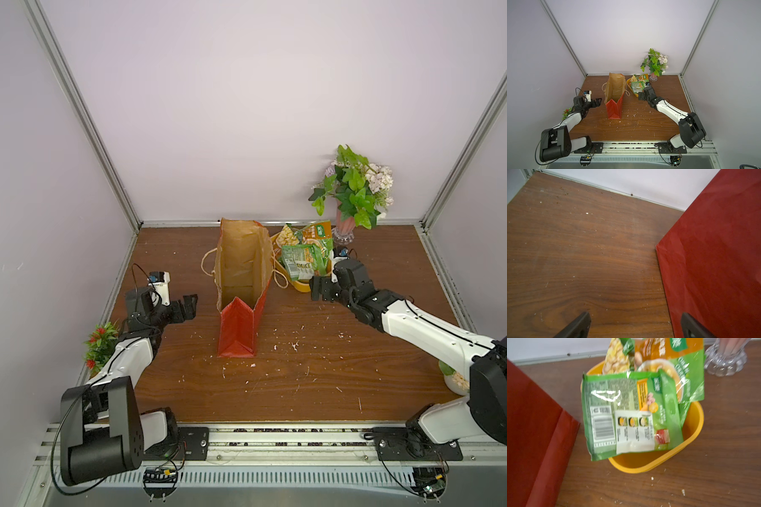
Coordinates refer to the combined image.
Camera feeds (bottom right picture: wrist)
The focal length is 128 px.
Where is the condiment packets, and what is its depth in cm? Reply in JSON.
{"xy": [630, 413], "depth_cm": 20.7}
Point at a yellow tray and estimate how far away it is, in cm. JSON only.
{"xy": [695, 419], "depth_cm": 21.5}
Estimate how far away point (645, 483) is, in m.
0.242
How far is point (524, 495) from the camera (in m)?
0.194
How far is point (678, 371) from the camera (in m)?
0.211
